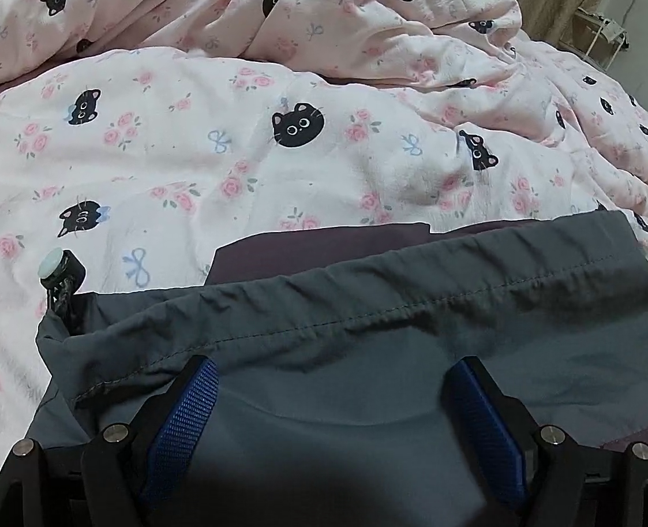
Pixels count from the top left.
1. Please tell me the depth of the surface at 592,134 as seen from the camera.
35.2 cm
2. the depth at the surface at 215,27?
24.8 cm
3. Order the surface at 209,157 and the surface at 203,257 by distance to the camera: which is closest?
the surface at 203,257
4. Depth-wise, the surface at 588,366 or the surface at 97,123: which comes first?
the surface at 588,366
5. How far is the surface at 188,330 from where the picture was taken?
10.6 cm
